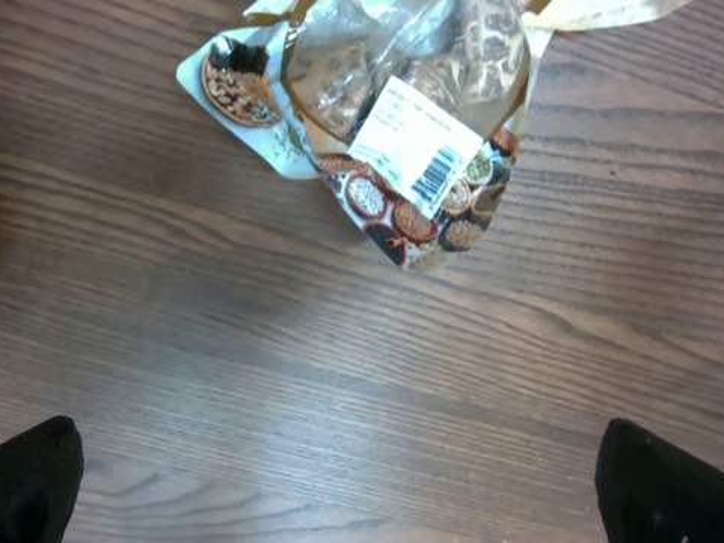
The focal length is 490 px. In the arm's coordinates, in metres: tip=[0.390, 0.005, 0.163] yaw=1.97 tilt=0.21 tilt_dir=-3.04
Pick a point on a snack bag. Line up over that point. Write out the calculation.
Snack bag: pixel (368, 89)
Where the gripper would land: (310, 255)
Error right in the image ≈ 0.022 m
Error up in the image ≈ 0.079 m
Image right, in the arm's axes = (cos(yaw), sin(yaw)) = (cos(1.97), sin(1.97)) = (-0.389, 0.921)
Image up, in the arm's axes = (-sin(yaw), cos(yaw)) = (-0.921, -0.389)
Move = error right * image right + error up * image up = 0.022 * (-0.389, 0.921) + 0.079 * (-0.921, -0.389) = (-0.081, -0.010) m
New position = tip + move = (0.390, 0.005) + (-0.081, -0.010) = (0.309, -0.005) m
Length of the move = sqrt((-0.081)^2 + (-0.010)^2) = 0.082 m
Lined up before moving (within 0.02 m)? 0.082 >= 0.02, so no
